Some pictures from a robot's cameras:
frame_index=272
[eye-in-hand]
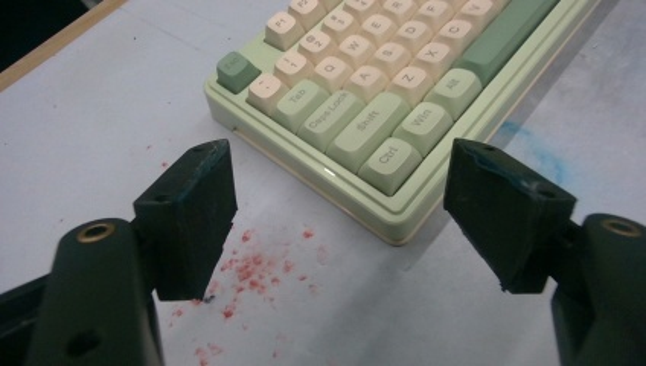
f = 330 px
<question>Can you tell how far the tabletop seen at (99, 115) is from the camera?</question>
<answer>25.1 cm</answer>
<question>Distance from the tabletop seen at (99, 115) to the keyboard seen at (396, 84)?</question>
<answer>22.8 cm</answer>
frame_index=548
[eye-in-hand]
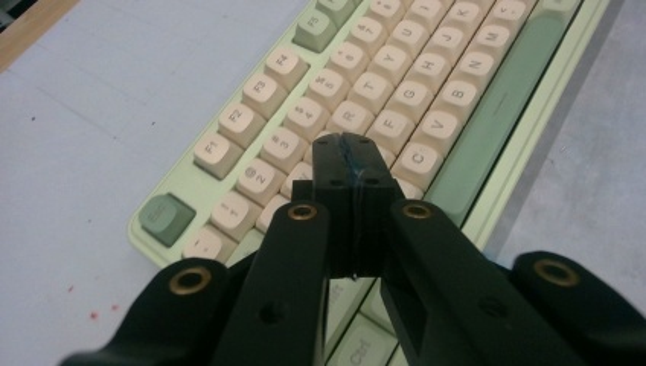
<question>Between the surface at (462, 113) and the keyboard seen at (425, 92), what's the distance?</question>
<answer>1.9 cm</answer>
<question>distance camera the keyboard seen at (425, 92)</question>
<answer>15.3 cm</answer>
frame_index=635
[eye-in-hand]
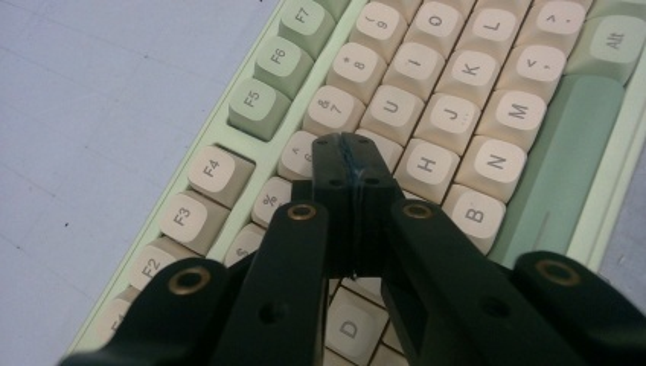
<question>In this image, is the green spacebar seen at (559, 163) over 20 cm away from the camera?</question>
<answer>no</answer>
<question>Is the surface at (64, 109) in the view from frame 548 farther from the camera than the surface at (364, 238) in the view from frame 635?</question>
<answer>yes</answer>
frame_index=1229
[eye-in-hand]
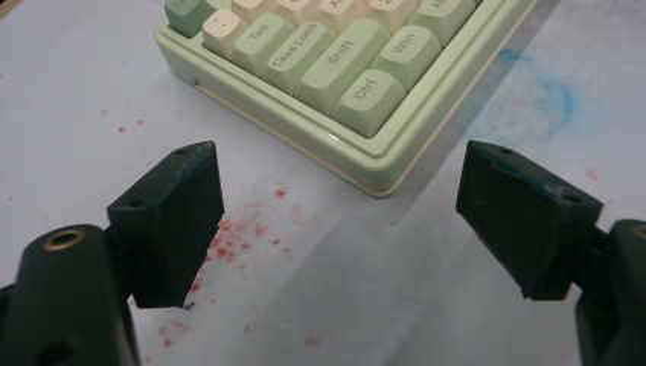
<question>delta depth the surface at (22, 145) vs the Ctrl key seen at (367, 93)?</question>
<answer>8.8 cm</answer>
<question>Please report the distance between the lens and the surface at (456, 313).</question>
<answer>10.3 cm</answer>
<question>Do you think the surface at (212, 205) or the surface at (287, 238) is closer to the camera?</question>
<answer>the surface at (212, 205)</answer>
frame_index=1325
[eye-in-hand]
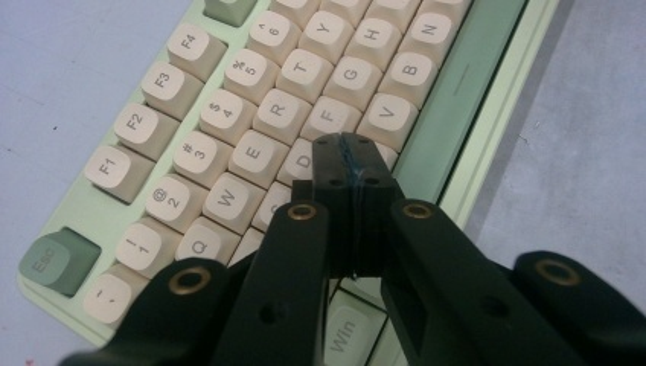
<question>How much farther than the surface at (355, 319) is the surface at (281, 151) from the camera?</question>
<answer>2.0 cm</answer>
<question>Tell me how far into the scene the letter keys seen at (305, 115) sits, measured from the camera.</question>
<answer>12.4 cm</answer>
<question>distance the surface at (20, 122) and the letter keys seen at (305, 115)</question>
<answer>17.5 cm</answer>
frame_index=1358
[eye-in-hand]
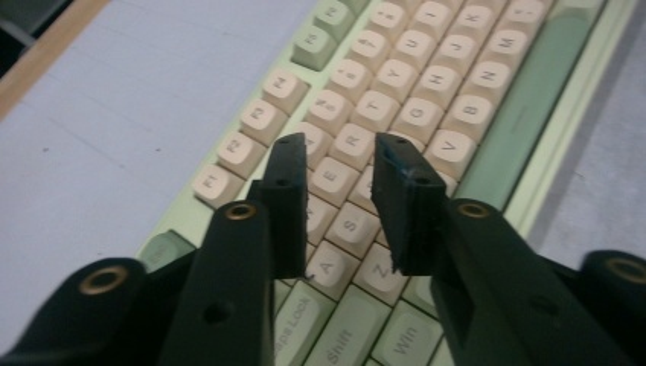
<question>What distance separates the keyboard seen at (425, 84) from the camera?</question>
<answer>14.6 cm</answer>
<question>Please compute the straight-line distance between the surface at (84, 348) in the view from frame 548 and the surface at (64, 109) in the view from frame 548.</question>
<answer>17.3 cm</answer>
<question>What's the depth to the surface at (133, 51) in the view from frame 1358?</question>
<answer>26.6 cm</answer>
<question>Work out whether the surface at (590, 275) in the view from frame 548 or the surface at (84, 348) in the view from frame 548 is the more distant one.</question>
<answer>the surface at (84, 348) in the view from frame 548</answer>
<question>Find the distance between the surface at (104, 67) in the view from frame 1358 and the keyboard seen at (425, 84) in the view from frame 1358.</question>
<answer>26.1 cm</answer>
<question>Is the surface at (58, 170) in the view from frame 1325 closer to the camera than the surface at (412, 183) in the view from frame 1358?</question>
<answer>no</answer>
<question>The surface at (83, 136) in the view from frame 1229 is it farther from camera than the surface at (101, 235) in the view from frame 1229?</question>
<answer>yes</answer>
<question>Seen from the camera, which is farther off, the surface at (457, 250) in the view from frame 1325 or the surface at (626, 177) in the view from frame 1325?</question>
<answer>the surface at (626, 177) in the view from frame 1325</answer>
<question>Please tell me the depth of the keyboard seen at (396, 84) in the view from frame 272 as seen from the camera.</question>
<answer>15.3 cm</answer>
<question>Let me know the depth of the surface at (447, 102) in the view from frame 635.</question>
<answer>11.1 cm</answer>
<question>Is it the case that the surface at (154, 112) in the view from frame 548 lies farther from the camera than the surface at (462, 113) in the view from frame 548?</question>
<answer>yes</answer>
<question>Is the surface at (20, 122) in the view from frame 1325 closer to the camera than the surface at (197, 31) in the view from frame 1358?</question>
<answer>yes</answer>
